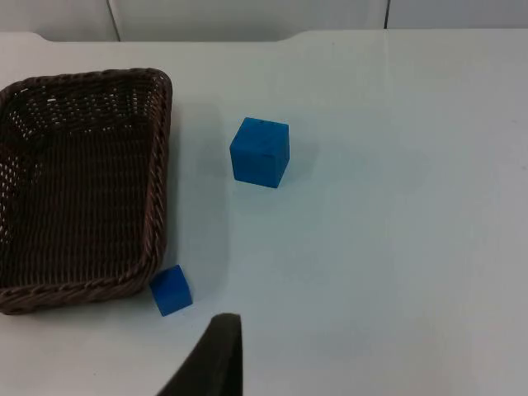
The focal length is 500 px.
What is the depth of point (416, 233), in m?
0.48
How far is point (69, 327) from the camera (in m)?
0.44
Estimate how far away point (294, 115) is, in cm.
61.0
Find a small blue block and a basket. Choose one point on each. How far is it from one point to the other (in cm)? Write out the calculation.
Small blue block: at (259, 148), depth ≈ 49.8 cm
Basket: at (85, 136), depth ≈ 59.0 cm
Gap across the image ≈ 20.5 cm
Depth gap = 59.0 − 49.8 = 9.2 cm
Distance = √(gap across the image² + depth gap²) = √(20.5² + 9.2²) = 22.5 cm
